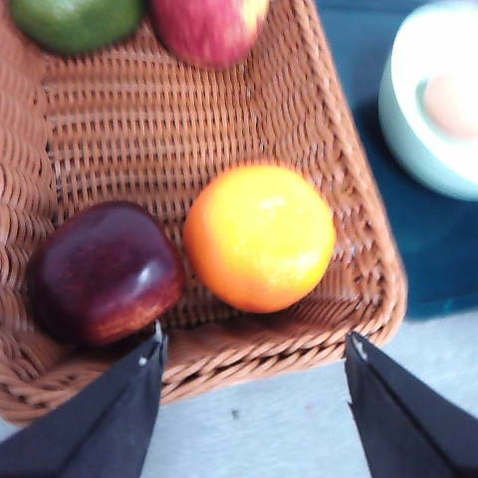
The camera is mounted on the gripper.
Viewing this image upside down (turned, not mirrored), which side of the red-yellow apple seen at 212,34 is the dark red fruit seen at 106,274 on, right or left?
Right
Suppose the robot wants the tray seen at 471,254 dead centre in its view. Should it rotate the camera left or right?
Right
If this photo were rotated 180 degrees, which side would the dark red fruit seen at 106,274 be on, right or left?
Right
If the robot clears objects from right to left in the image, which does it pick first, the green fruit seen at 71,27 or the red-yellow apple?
The red-yellow apple
